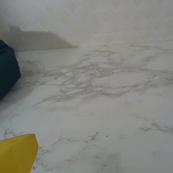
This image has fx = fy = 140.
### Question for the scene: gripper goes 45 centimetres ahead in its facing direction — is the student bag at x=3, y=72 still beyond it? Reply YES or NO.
NO

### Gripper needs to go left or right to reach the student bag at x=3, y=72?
Left

